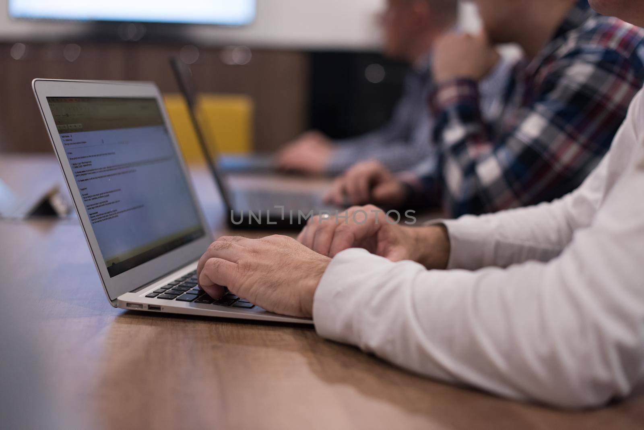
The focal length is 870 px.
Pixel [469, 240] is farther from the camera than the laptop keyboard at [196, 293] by 5.9 in.
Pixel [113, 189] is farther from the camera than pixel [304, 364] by 4.7 in.
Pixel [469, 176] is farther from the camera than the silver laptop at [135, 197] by 15.2 in.
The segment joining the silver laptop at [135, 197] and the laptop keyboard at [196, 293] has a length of 5.0 in.
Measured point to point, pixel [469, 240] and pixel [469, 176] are 11.8 in apart.
